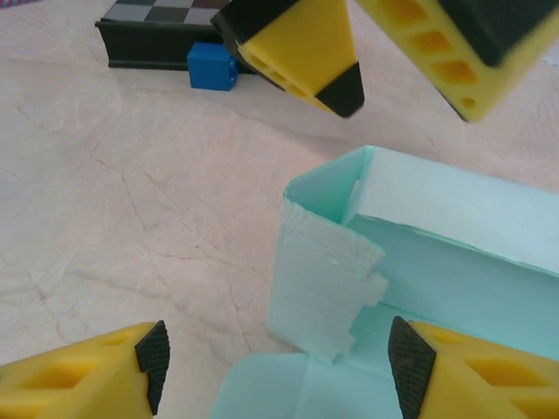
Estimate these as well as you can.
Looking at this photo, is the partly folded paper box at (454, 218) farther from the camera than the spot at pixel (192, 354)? no
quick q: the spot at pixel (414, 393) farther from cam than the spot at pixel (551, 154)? no
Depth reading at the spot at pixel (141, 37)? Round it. 34 cm
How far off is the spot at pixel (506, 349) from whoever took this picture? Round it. 7 cm
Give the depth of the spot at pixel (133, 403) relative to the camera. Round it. 7 cm
